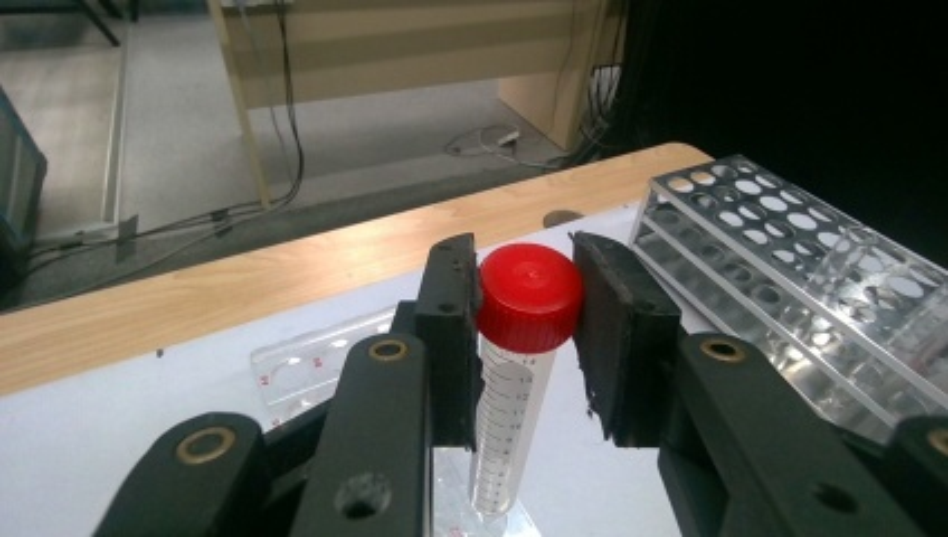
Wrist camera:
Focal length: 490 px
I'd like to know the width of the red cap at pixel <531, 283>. 2.0 cm.
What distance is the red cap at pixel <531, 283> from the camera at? 10.1 cm.
